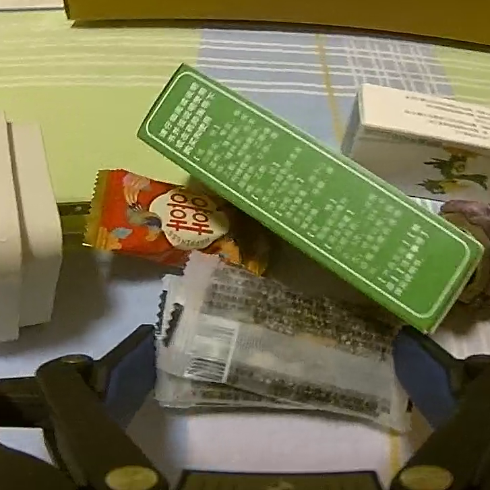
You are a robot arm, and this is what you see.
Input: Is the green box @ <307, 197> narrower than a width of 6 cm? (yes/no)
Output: Yes.
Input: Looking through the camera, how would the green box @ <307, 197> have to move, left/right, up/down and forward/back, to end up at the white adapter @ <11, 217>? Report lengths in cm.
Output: left by 7.9, down by 0.6 and back by 2.6
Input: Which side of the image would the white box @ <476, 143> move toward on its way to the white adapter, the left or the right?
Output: left
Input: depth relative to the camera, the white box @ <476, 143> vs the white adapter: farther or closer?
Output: farther
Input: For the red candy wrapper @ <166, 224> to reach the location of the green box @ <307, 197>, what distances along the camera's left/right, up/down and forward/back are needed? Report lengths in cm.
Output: right by 4.7, up by 0.8 and back by 2.5
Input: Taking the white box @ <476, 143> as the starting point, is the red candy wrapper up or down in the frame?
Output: down
